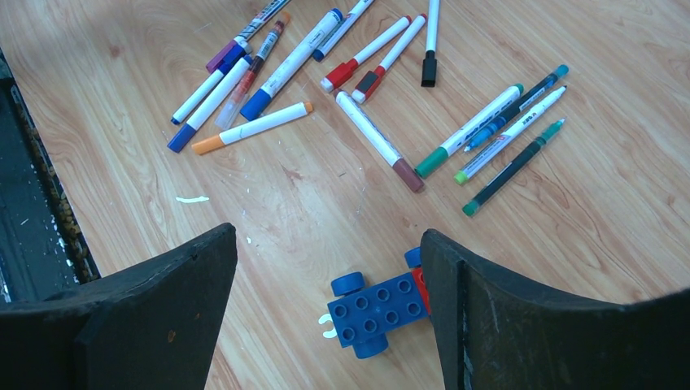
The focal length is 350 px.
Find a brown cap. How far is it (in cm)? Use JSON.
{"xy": [403, 170], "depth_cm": 30.2}
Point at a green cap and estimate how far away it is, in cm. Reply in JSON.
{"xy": [437, 158], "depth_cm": 30.1}
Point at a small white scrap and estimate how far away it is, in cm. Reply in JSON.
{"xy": [202, 198], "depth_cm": 33.2}
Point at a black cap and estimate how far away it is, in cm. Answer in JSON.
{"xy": [430, 60], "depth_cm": 32.4}
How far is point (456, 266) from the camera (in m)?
0.10
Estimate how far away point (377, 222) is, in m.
0.30
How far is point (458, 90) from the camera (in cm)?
32.5
